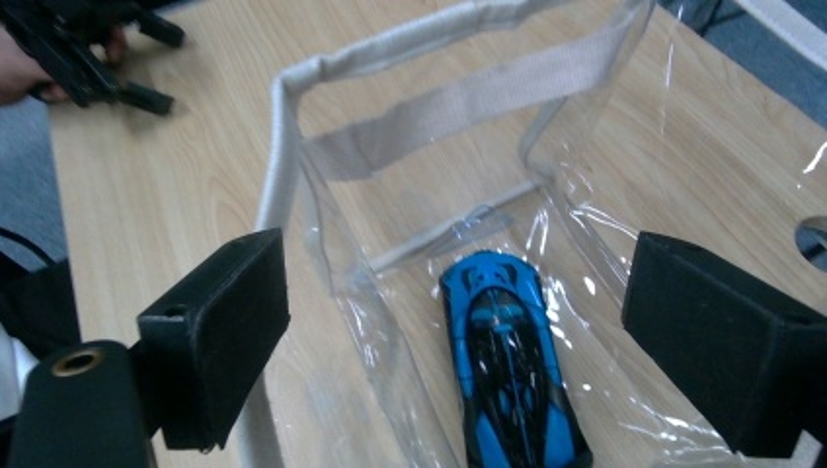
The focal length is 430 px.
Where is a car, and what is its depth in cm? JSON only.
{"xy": [511, 381], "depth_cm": 25.2}
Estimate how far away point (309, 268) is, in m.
0.33
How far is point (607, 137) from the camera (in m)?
0.37
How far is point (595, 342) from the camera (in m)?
0.29
